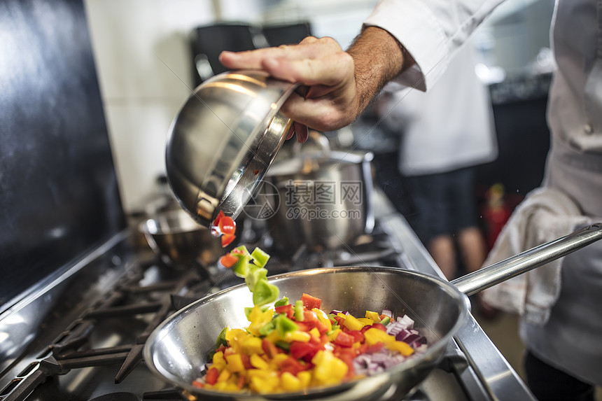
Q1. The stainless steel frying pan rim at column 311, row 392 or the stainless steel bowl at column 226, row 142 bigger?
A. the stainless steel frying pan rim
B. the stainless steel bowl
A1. A

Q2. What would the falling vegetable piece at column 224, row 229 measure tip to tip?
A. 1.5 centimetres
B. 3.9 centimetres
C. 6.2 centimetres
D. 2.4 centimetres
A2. B

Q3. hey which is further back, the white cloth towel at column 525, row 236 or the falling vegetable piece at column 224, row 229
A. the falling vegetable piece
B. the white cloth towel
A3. B

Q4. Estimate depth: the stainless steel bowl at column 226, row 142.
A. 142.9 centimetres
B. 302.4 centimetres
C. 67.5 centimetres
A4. C

